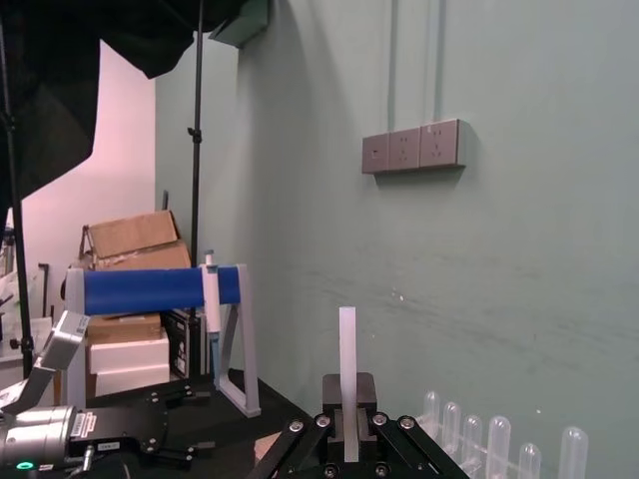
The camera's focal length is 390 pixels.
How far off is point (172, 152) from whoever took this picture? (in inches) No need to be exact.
86 inches.
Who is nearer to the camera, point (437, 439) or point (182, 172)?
Point (437, 439).
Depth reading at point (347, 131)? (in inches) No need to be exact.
40 inches.
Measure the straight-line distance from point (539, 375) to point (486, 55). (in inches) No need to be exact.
23 inches.
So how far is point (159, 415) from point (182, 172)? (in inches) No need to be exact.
71 inches.
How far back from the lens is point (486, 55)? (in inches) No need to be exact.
28 inches.
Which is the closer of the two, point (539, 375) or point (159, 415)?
Point (159, 415).
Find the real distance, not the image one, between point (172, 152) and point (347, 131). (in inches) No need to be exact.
59 inches.
